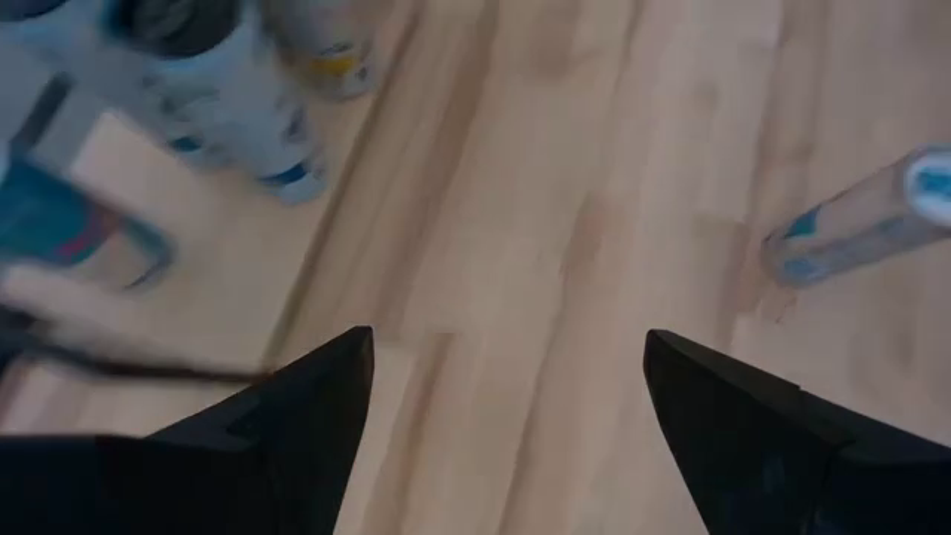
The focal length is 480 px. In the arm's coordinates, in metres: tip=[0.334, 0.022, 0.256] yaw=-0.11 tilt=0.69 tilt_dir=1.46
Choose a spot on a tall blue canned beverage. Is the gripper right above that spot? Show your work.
Tall blue canned beverage: at (886, 216)
Where the gripper would land: (493, 417)
Offset right in the picture ≈ 0.224 m
Offset up in the picture ≈ 0.103 m
Picture right, in the arm's axes = (cos(yaw), sin(yaw)) = (cos(-0.11), sin(-0.11)) = (0.994, -0.110)
Picture up, in the arm's axes = (-sin(yaw), cos(yaw)) = (0.110, 0.994)
Move = offset right × picture right + offset up × picture up = 0.224 × (0.994, -0.110) + 0.103 × (0.110, 0.994) = (0.234, 0.078) m
New position = tip + move = (0.334, 0.022) + (0.234, 0.078) = (0.568, 0.100) m
Distance to move = √(0.234² + 0.078²) = 0.247 m
Lined up (within 0.02 m)? 0.247 ≥ 0.02, so no
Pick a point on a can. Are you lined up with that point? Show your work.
Can: at (223, 86)
Where the gripper would land: (493, 417)
Offset right in the picture ≈ -0.130 m
Offset up in the picture ≈ 0.138 m
Picture right, in the arm's axes = (cos(yaw), sin(yaw)) = (cos(-0.11), sin(-0.11)) = (0.994, -0.110)
Picture up, in the arm's axes = (-sin(yaw), cos(yaw)) = (0.110, 0.994)
Move = offset right × picture right + offset up × picture up = -0.130 × (0.994, -0.110) + 0.138 × (0.110, 0.994) = (-0.114, 0.151) m
New position = tip + move = (0.334, 0.022) + (-0.114, 0.151) = (0.220, 0.173) m
Distance to move = √((-0.114)² + 0.151²) = 0.189 m
Lined up (within 0.02 m)? 0.189 ≥ 0.02, so no
